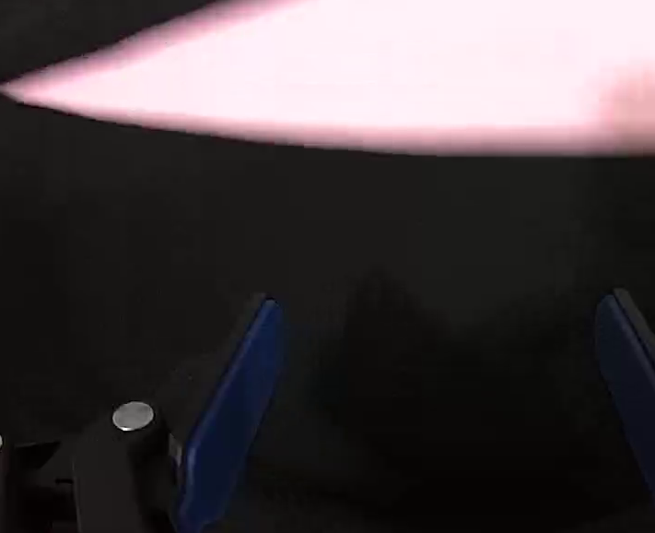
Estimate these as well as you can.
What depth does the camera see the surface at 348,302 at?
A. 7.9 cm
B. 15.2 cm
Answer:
B
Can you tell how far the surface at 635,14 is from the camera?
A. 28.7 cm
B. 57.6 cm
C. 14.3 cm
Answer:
C
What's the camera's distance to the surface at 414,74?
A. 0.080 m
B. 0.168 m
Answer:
B
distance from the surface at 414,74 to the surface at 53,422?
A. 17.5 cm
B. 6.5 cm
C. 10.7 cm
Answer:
A
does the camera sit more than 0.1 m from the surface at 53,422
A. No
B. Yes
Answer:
B
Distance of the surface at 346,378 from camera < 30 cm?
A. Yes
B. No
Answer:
A
